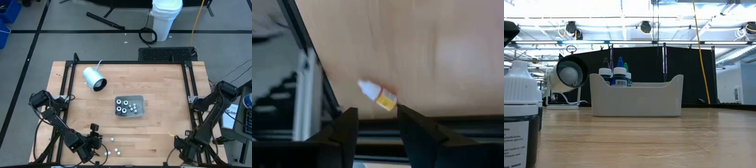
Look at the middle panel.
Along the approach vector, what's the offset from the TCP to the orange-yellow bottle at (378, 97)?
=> Roughly 77 mm.
